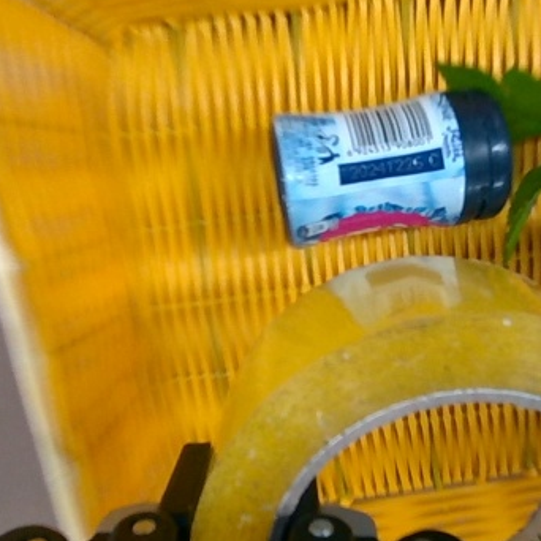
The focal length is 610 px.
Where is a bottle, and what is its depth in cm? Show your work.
Pixel: (423, 162)
Endpoints: (278, 181), (510, 149)
Size in pixels = √((510 − 278)² + (181 − 149)²) = 234 px
Physical size ≈ 7.7 cm
Depth = focal length × physical size / size in pixels = 610 × 7.7 / 234 = 20.1 cm
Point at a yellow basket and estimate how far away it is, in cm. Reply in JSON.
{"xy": [117, 29], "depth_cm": 22.8}
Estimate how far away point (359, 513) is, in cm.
12.7
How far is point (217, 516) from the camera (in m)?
0.119
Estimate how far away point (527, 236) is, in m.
0.252
